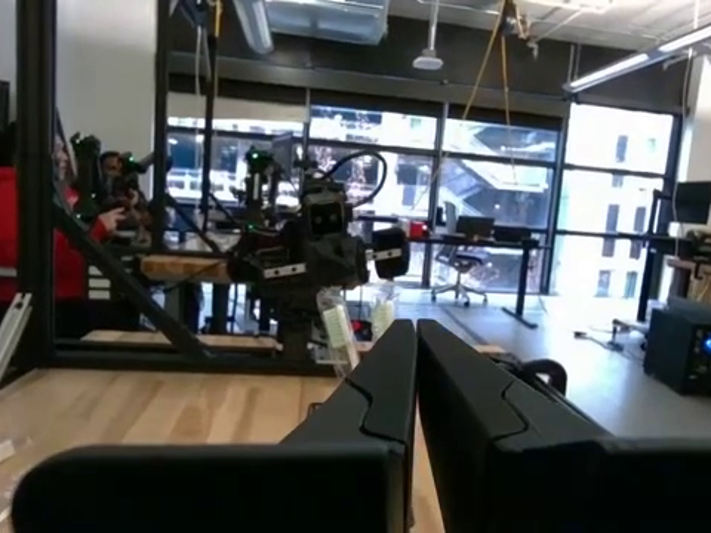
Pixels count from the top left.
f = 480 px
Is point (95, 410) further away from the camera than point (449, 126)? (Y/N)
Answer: N.
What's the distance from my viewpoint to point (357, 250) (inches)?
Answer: 22.0 in.
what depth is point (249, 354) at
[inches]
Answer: Approximately 29.8 in.
